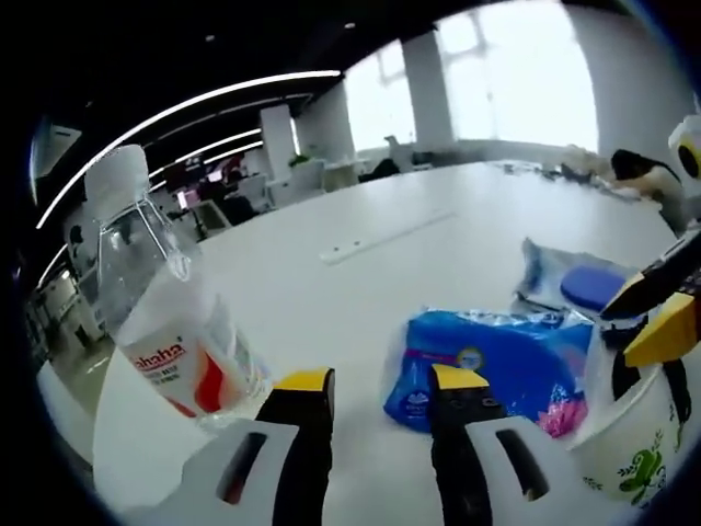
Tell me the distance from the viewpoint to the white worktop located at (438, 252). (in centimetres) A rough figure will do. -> 30 centimetres
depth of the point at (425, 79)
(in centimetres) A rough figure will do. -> 221 centimetres
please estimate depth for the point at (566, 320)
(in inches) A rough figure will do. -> 5 inches
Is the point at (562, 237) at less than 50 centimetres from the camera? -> Yes
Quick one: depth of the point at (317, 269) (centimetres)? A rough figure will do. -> 31 centimetres
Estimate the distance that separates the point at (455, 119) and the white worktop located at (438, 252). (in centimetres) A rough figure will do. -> 276 centimetres
